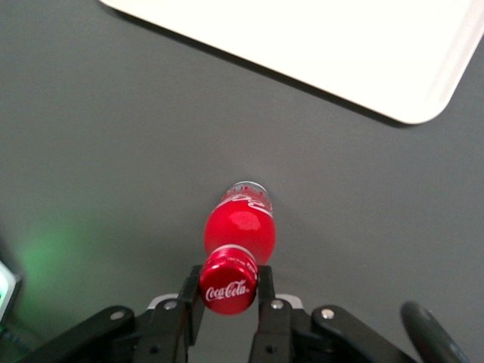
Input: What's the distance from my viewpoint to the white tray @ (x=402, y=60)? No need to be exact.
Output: 0.28 metres
